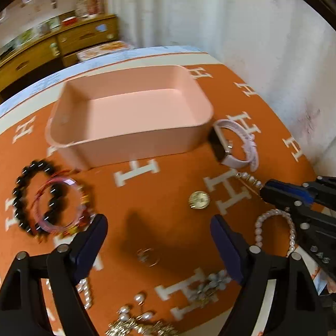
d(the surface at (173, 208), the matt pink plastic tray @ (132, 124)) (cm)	11.7
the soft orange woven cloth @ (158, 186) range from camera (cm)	16.3
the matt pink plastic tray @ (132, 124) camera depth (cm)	19.7
